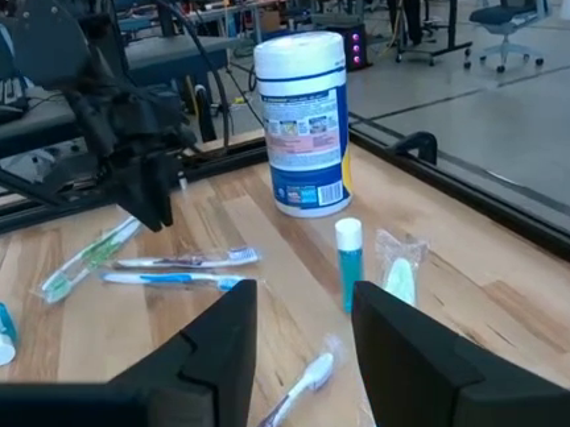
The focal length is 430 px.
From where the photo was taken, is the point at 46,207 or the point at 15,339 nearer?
the point at 15,339

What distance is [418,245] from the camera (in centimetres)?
48.7

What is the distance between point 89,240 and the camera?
58.8 cm

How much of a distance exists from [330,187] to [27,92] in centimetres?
110.5

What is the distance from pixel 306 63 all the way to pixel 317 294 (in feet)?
0.820

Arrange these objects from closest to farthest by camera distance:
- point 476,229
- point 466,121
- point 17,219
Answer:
point 476,229 < point 17,219 < point 466,121

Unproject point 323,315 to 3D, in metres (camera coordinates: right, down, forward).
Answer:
(0.036, 0.097, 0.408)

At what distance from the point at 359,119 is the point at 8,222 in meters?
3.227

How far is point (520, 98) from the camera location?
3.578 metres

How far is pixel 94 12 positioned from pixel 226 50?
78.3 centimetres

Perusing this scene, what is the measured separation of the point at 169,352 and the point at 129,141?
0.398 metres

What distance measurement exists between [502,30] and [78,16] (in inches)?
182.71

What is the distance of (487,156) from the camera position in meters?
2.727

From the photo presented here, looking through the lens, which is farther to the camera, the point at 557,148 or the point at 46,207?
the point at 557,148

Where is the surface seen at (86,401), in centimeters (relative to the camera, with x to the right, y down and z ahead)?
(-1.6, 1.5, 3.4)

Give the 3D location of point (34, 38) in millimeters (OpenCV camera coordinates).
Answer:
(-213, -149, 357)

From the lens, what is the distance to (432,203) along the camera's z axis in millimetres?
567

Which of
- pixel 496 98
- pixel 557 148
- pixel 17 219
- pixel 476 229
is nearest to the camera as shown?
pixel 476 229

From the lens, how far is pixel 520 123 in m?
3.117

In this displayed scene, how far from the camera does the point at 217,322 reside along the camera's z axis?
0.079 metres

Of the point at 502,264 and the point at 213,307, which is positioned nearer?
the point at 213,307

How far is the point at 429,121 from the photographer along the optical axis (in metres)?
3.370

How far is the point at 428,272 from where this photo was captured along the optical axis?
0.447m
